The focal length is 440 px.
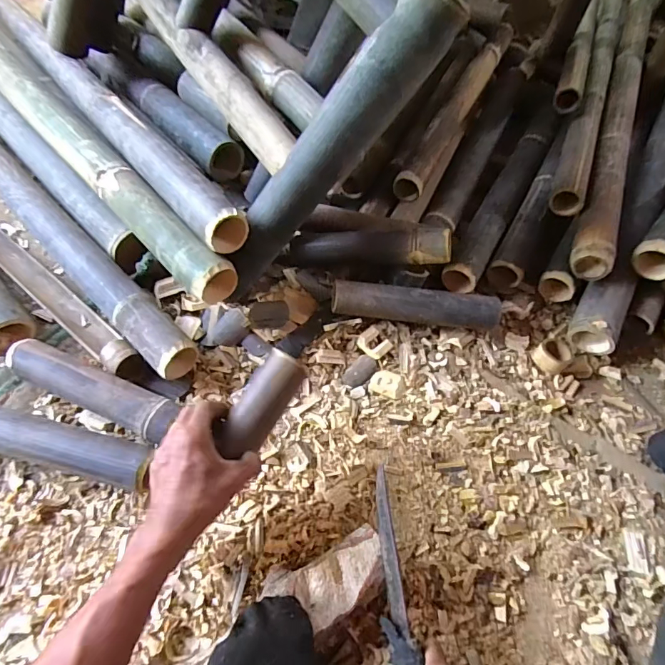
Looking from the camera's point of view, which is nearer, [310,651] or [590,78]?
[310,651]

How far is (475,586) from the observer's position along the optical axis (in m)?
0.555

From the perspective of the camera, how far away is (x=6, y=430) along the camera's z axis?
0.556m

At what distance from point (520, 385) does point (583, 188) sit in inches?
13.88

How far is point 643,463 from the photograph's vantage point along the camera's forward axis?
0.649 meters

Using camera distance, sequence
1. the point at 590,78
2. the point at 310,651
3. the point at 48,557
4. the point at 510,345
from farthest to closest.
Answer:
the point at 590,78 → the point at 510,345 → the point at 48,557 → the point at 310,651

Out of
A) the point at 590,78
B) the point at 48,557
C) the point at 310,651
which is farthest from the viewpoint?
the point at 590,78

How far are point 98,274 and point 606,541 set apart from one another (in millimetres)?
812

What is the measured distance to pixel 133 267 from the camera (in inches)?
28.38

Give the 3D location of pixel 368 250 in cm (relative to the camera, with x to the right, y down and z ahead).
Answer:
(6.0, -13.8, 74.0)

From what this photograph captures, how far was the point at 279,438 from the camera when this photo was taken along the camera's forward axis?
2.088 ft

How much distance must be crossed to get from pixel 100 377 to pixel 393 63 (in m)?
0.537

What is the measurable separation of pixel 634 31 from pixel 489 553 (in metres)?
1.243

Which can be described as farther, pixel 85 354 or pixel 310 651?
pixel 85 354

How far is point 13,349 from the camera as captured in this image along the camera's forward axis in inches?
24.07

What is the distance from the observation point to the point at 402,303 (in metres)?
0.692

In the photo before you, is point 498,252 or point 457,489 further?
point 498,252

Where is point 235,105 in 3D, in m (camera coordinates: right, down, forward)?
(-0.138, -0.321, 0.627)

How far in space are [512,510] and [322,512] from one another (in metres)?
0.261

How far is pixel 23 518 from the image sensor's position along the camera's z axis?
1.807 feet

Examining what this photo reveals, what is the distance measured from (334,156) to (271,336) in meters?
0.285

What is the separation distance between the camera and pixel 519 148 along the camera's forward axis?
93.8 centimetres

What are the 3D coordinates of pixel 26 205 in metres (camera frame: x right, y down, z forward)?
(-0.511, -0.211, 0.737)
